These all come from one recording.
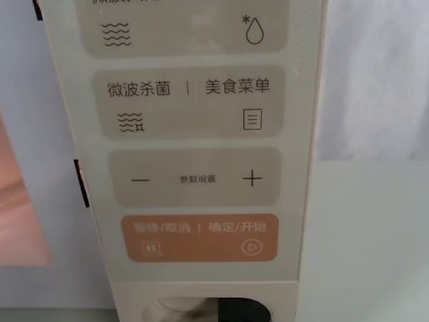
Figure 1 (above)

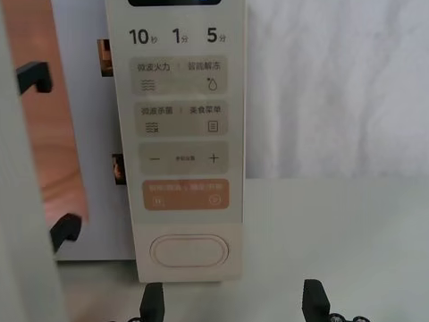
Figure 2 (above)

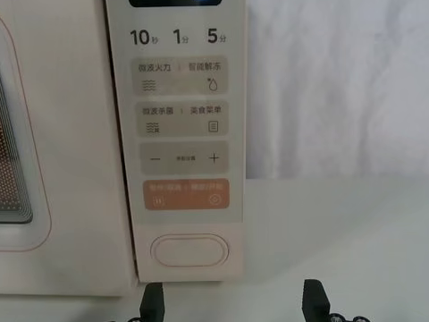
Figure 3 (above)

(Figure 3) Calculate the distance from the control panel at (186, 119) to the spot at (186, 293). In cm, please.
Looks like 14.1 centimeters.
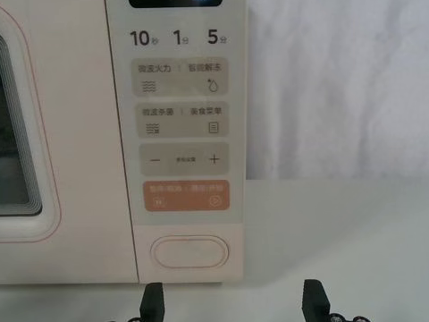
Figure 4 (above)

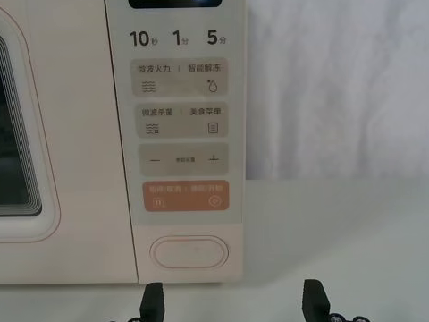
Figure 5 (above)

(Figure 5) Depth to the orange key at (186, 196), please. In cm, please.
24.3 centimeters from the camera.
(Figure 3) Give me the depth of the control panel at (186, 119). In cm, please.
It's 22.6 centimeters away.
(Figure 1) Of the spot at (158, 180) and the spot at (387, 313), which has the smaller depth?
The spot at (158, 180) is closer to the camera.
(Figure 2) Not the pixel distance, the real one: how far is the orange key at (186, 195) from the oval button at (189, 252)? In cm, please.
Just about 4.7 centimeters.
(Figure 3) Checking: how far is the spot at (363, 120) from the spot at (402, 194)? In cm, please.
roughly 15.3 centimeters
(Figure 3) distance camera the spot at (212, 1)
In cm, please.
Approximately 20.2 centimeters.
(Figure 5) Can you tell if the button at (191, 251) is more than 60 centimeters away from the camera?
No
